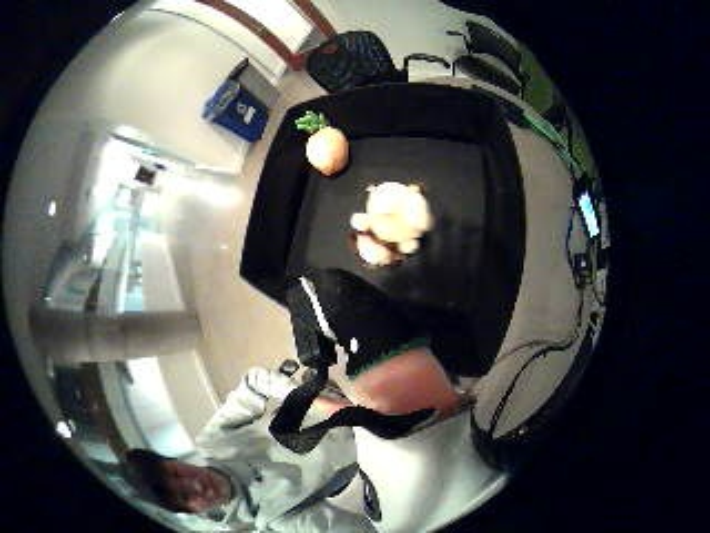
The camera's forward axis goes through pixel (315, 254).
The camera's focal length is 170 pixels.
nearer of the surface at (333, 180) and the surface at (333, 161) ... the surface at (333, 161)
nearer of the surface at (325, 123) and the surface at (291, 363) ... the surface at (325, 123)
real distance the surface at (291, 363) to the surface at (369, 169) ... 24 in
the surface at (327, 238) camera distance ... 14 in
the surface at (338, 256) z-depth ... 13 in
